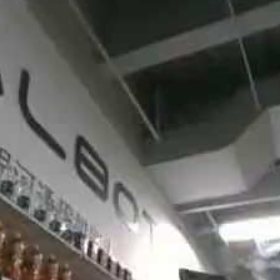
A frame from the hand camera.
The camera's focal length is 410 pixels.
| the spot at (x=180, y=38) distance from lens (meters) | 1.596 |
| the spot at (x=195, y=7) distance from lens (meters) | 1.593 |
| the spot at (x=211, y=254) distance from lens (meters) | 2.373 |
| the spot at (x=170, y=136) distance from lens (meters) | 1.915 |
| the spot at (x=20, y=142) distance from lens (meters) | 1.042 |
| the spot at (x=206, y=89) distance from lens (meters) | 1.926 |
